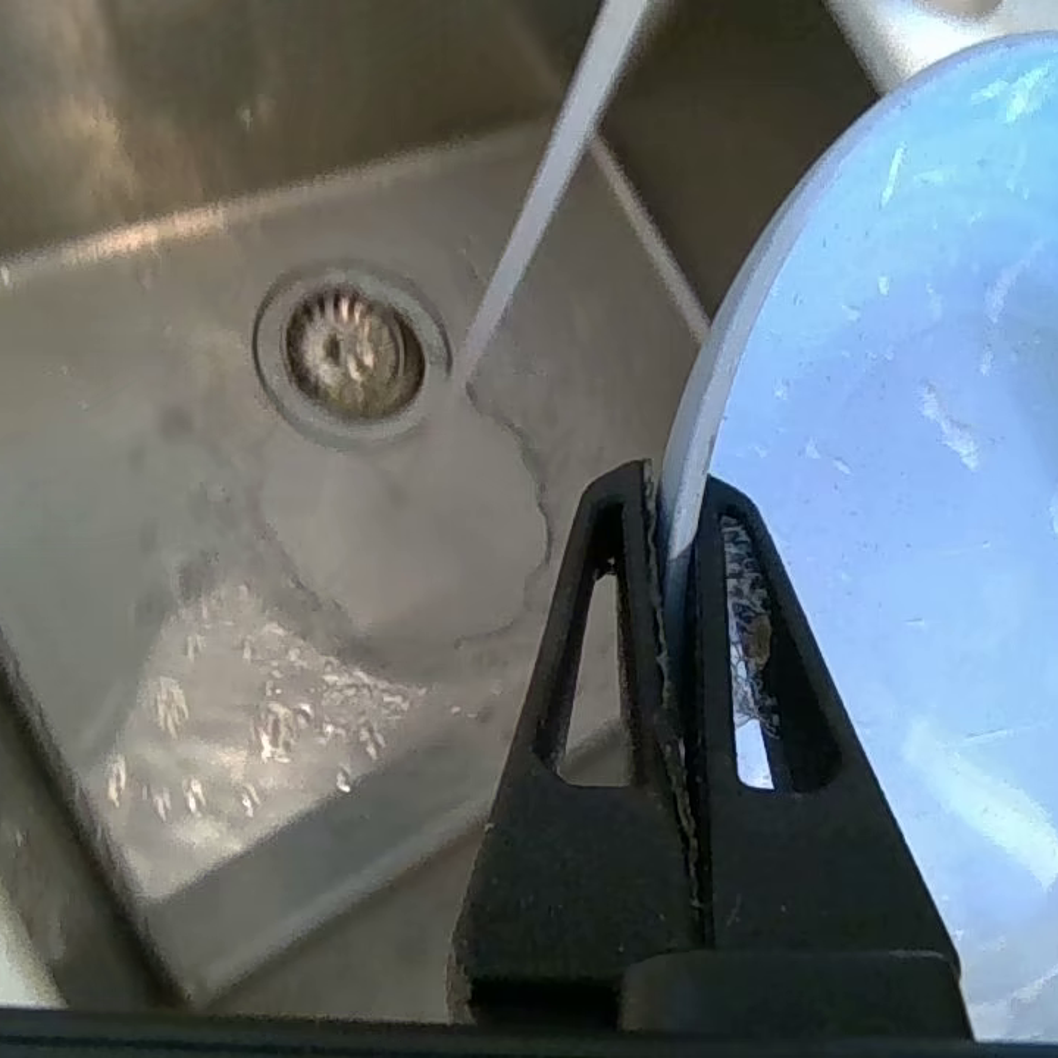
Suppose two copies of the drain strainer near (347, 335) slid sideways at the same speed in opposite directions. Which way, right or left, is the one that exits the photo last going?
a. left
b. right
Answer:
b.
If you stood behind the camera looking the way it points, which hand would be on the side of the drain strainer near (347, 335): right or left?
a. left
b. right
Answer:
a.
